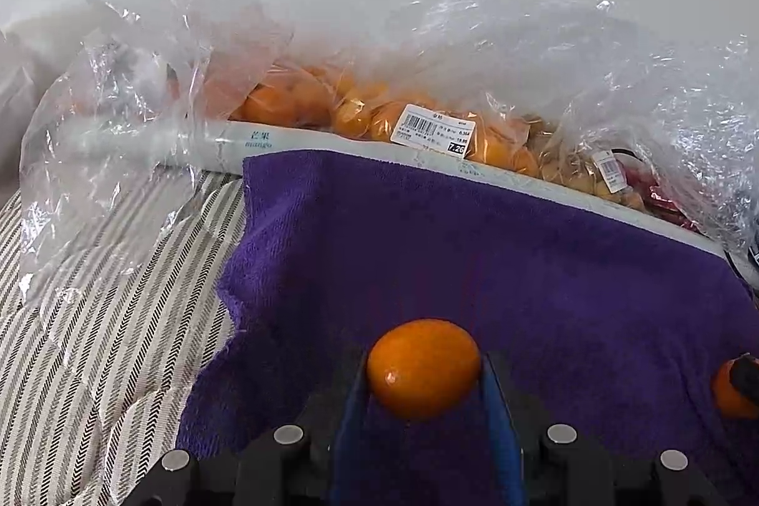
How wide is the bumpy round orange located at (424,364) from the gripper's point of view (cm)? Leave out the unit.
3.4

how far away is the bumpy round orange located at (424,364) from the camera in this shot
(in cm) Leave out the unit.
10.3

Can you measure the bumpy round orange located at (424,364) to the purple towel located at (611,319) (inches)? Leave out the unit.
6.0

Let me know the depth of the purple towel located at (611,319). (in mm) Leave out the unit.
208

